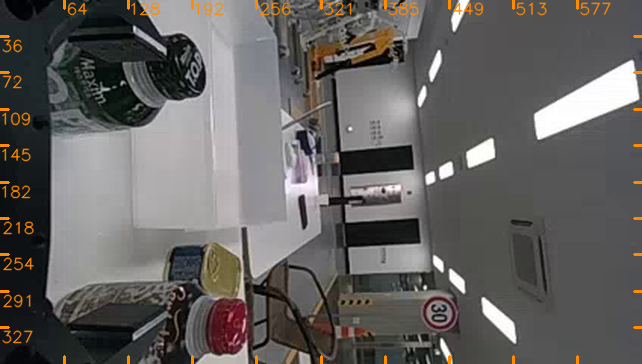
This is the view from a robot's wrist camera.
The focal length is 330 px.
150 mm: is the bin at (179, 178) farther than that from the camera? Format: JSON {"estimate": true}
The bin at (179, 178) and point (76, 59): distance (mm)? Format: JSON {"estimate_mm": 143}
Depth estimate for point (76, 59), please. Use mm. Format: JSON {"estimate_mm": 180}
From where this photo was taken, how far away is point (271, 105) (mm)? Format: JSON {"estimate_mm": 570}
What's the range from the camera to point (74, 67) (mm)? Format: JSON {"estimate_mm": 180}
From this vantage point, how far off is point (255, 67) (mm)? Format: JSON {"estimate_mm": 579}
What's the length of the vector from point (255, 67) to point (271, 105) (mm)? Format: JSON {"estimate_mm": 76}
